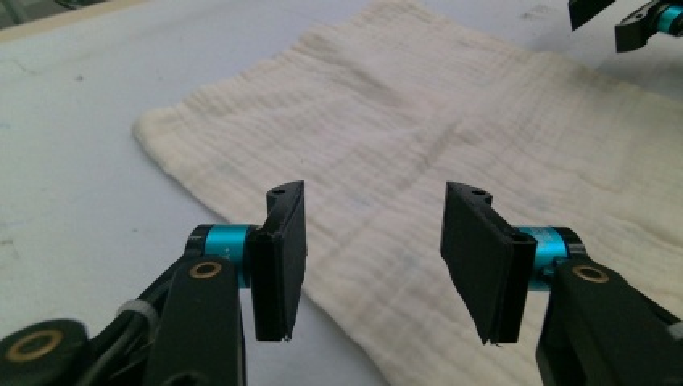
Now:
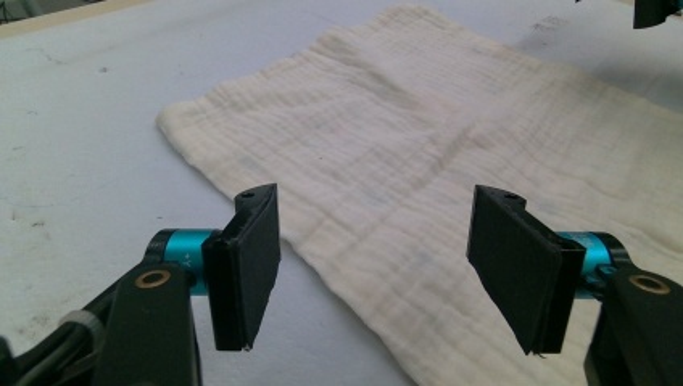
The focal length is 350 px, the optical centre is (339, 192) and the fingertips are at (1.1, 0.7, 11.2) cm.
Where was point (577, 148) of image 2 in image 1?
[568, 140]
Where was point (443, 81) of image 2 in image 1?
[429, 76]
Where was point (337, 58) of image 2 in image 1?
[319, 57]
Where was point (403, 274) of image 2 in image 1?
[387, 280]
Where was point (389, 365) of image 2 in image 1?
[373, 378]
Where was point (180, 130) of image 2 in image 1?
[157, 138]
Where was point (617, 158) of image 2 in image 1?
[610, 149]
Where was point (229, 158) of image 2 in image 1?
[207, 165]
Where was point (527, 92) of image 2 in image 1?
[515, 84]
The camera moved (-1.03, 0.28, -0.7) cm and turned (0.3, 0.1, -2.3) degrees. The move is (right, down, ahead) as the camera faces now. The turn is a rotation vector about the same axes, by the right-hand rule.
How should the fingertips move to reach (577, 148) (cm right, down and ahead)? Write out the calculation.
Match in image 1: (568, 140)
Lens distortion: small
Corrected for the turn = (568, 140) rotated by (-0.3, -0.1, 2.3) degrees = (569, 151)
Disparity in x = 569 - 577 = -8 px, too small to triangulate
Depth ≈ 24.5 cm
Right of the camera = (x - centre x) × depth / focal length = (577 - 339) × 24.5 / 350 = 16.7 cm
Down from the camera = (y - centre y) × depth / focal length = (148 - 192) × 24.5 / 350 = -3.1 cm
Offset = (right, down, depth) - fingertips = (16.7, -3.1, 24.5) - (1.1, 0.7, 11.2) = (15.6, -3.8, 13.3) cm
If I closed now, would that point be between the fingertips? no
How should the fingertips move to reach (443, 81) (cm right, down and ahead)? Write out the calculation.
Match in image 1: (429, 76)
Lens distortion: small
Corrected for the turn = (429, 76) rotated by (-0.3, -0.1, 2.3) degrees = (433, 82)
Disparity in x = 433 - 443 = -10 px
Pixels from centre = 433 - 339 = 94 px
Depth = (focal length × move right - pixels from centre × move ahead) / disparity = (350 × (-1.03) - 94 × (-0.7)) / (-10) = (-360.5 - (-65.8)) / (-10) = -294.7 / (-10) = 29.5 cm
Right of the camera = (x - centre x) × depth / focal length = (443 - 339) × 29.5 / 350 = 8.8 cm
Down from the camera = (y - centre y) × depth / focal length = (81 - 192) × 29.5 / 350 = -9.4 cm
Offset = (right, down, depth) - fingertips = (8.8, -9.4, 29.5) - (1.1, 0.7, 11.2) = (7.7, -10.1, 18.3) cm
If I closed now, would that point be between the fingertips? no
